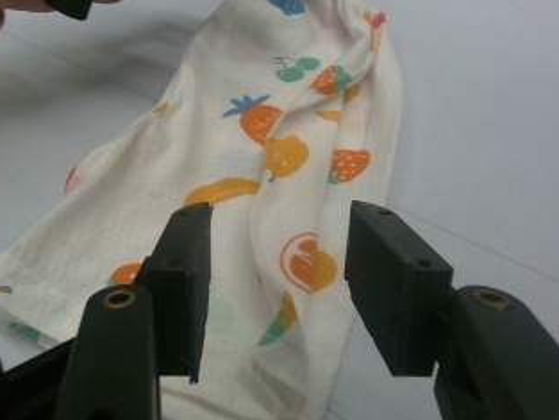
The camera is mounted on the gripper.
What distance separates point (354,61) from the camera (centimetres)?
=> 22.5
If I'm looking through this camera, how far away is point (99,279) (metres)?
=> 0.156
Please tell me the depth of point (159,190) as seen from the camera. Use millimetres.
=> 181
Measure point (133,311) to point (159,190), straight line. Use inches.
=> 5.0
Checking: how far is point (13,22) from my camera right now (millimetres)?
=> 300
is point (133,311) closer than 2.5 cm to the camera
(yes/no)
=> no
